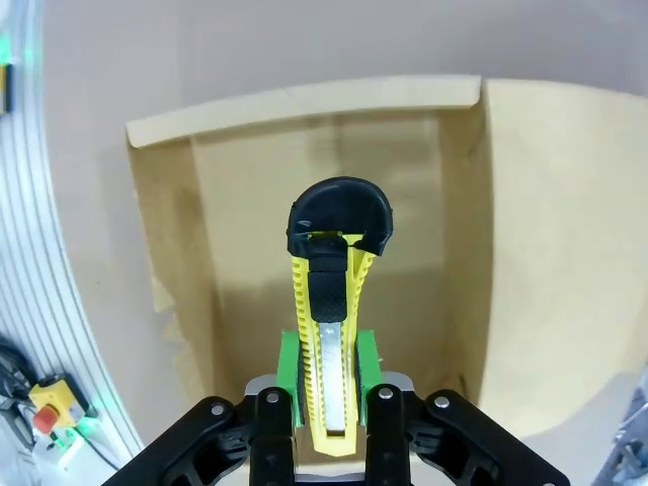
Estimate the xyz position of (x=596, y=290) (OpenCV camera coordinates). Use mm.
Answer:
(173, 26, 188)

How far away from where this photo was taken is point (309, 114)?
0.521ft

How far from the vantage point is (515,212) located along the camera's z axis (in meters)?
0.167

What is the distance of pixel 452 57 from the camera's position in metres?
0.221

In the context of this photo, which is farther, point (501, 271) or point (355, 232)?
point (501, 271)

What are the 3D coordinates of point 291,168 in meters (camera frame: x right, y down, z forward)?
(-0.024, -0.056, 0.248)

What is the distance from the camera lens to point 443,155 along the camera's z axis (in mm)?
236

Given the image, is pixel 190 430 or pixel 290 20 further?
pixel 290 20

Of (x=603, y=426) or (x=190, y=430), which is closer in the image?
(x=190, y=430)

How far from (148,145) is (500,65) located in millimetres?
236

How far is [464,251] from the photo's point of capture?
0.220m

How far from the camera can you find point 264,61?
22.6cm

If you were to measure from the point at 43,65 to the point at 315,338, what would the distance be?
12.76 inches

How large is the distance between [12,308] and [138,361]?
1.244 feet

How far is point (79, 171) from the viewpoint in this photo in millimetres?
250

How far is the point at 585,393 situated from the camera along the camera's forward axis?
0.217 meters

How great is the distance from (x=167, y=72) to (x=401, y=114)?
17.1cm

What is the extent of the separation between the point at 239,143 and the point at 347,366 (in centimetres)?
17.5

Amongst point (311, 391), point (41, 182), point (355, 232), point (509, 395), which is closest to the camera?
point (355, 232)

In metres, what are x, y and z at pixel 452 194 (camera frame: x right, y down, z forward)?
(0.084, -0.036, 0.231)

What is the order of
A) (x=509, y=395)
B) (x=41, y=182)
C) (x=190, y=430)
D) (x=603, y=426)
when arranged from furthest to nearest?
(x=41, y=182) → (x=603, y=426) → (x=509, y=395) → (x=190, y=430)

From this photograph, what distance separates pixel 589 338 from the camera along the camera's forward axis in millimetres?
200

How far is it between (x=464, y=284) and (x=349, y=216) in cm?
14.4
